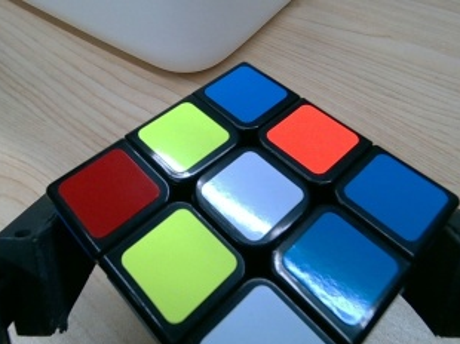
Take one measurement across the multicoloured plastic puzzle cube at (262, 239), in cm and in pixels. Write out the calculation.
Physical size ≈ 6.4 cm
Edge pixels: (118, 143), (379, 317)
Apparent size = √((379 − 118)² + (317 − 143)²) = 314 px
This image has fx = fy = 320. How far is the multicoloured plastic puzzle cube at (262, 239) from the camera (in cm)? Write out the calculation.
Depth = focal length × physical size / apparent size = 320 × 6.4 / 314 = 6.5 cm
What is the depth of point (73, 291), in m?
0.081
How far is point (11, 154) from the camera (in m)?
0.159
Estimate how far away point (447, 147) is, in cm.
16.2
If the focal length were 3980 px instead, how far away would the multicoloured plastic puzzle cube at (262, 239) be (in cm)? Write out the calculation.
Depth = focal length × physical size / apparent size = 3980 × 6.4 / 314 = 81.1 cm
